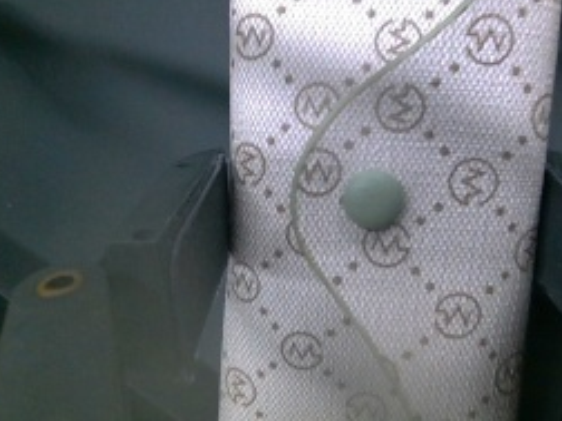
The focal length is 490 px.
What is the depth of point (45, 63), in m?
0.172
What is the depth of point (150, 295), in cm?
6.5
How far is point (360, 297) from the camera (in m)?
0.079
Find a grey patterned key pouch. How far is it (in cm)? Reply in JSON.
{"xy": [393, 63], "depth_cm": 7.2}
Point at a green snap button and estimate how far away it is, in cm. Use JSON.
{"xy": [373, 197], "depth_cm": 7.4}
